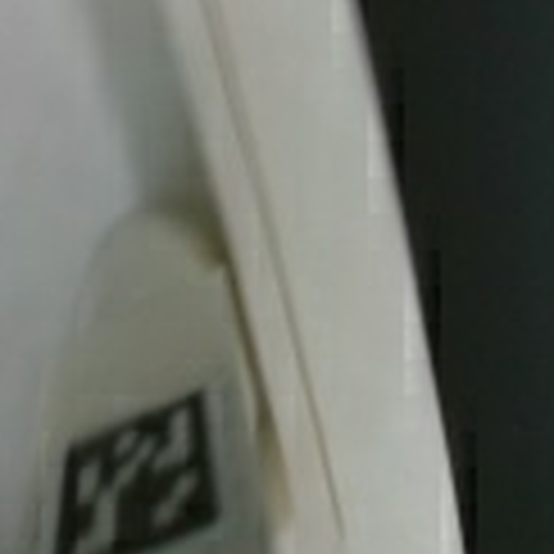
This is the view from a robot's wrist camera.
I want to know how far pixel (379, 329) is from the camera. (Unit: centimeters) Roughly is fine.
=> About 13 centimeters.
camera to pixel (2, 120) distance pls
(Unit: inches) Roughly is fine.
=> About 5 inches.
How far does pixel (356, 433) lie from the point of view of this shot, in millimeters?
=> I'd say 131 millimeters.
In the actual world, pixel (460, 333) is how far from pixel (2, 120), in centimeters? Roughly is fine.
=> roughly 10 centimeters
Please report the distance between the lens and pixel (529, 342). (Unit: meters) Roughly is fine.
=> That's 0.17 meters.
